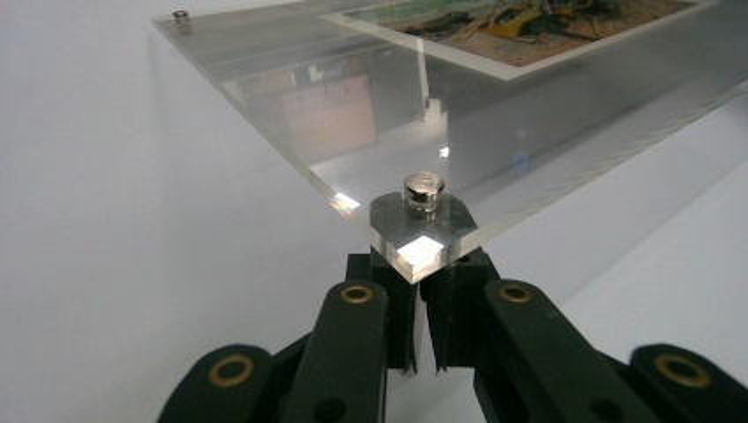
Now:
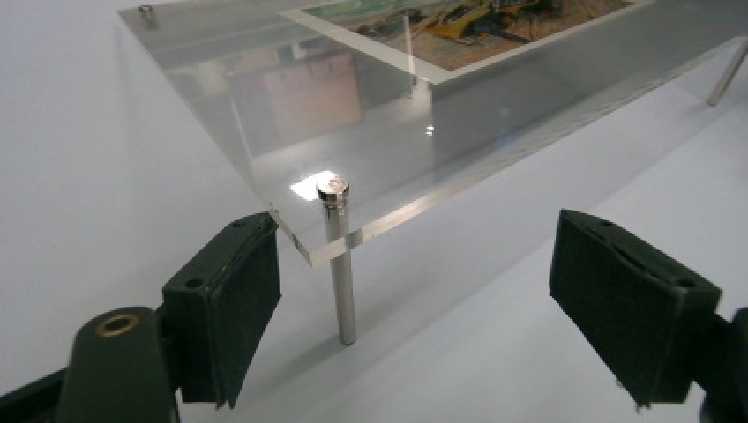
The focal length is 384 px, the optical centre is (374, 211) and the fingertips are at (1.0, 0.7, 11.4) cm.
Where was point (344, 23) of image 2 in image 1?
[390, 25]
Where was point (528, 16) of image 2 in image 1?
[585, 17]
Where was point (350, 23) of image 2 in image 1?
[395, 25]
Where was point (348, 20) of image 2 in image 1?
[392, 22]
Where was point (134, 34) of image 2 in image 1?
[172, 40]
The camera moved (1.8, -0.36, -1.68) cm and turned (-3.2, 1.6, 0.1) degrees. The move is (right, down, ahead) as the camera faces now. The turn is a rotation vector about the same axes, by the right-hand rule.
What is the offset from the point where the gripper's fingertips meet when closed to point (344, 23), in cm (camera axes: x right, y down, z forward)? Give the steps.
Same point in image 1: (390, 25)
Lens distortion: small
Corrected for the turn = (390, 25) rotated by (3.2, -1.6, -0.1) degrees = (379, -2)
Parallax in x = 379 - 344 = 35 px
Pixels from centre = 379 - 374 = 5 px
Depth = (focal length × move right - pixels from centre × move ahead) / parallax = (384 × 1.8 - 5 × (-1.68)) / 35 = (691.2 - (-8.4)) / 35 = 699.6 / 35 = 20.0 cm
Right of the camera = (x - centre x) × depth / focal length = (344 - 374) × 20.0 / 384 = -1.6 cm
Down from the camera = (y - centre y) × depth / focal length = (23 - 211) × 20.0 / 384 = -9.8 cm
From the fingertips = (right, down, depth) - fingertips = (-1.6, -9.8, 20.0) - (1.0, 0.7, 11.4) = (-2.6, -10.5, 8.6) cm
Between the fingers? no
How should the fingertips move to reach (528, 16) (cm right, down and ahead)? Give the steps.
Same point in image 1: (585, 17)
Lens distortion: small
Corrected for the turn = (585, 17) rotated by (3.2, -1.6, -0.1) degrees = (577, -8)
Parallax in x = 577 - 528 = 49 px
Pixels from centre = 577 - 374 = 203 px
Depth = (focal length × move right - pixels from centre × move ahead) / parallax = (384 × 1.8 - 203 × (-1.68)) / 49 = (691.2 - (-341.04)) / 49 = 1032.24 / 49 = 21.1 cm
Right of the camera ≈ 8.5 cm
Down from the camera ≈ -10.9 cm
From the fingertips = (right, down, depth) - fingertips = (8.5, -10.9, 21.1) - (1.0, 0.7, 11.4) = (7.5, -11.6, 9.7) cm
Between the fingers? no
